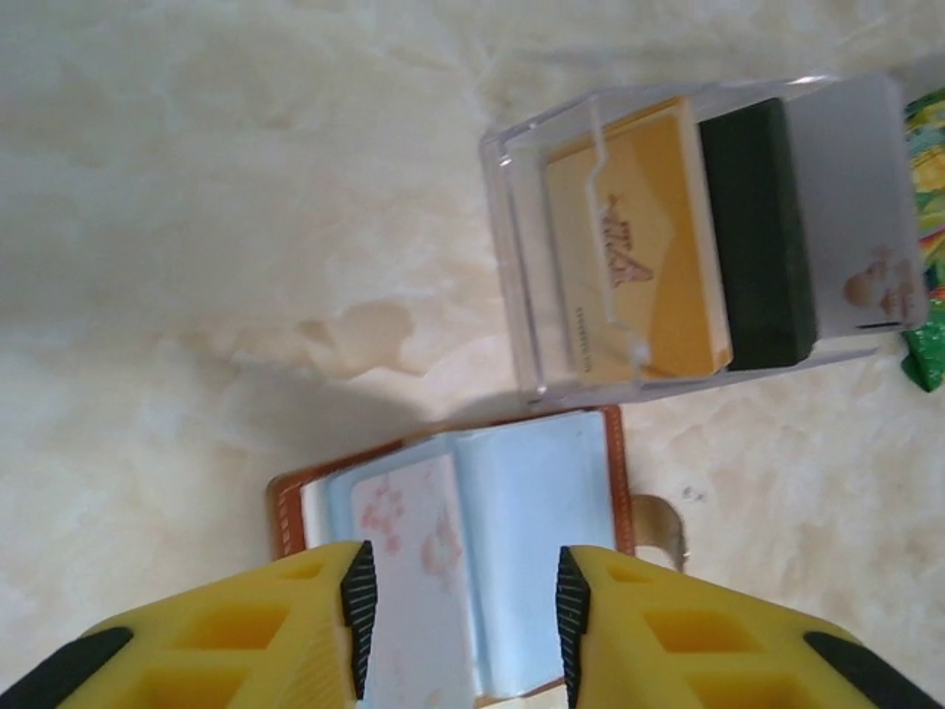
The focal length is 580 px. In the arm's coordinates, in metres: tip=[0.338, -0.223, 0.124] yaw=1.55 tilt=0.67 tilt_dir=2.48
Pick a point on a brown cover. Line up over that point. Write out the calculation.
Brown cover: at (284, 494)
Spot straight below the gripper: (351, 499)
Offset right in the image ≈ -0.013 m
Offset up in the image ≈ -0.002 m
Image right, in the arm's axes = (cos(yaw), sin(yaw)) = (cos(1.55), sin(1.55)) = (0.021, 1.000)
Image up, in the arm's axes = (-sin(yaw), cos(yaw)) = (-1.000, 0.021)
Move = offset right × image right + offset up × image up = -0.013 × (0.021, 1.000) + (-0.002) × (-1.000, 0.021) = (0.002, -0.013) m
Target = tip + move = (0.338, -0.223) + (0.002, -0.013) = (0.340, -0.236) m
Length of the move = √(0.002² + (-0.013)²) = 0.013 m
Lined up before moving (within 0.02 m)? 0.013 < 0.02, so yes
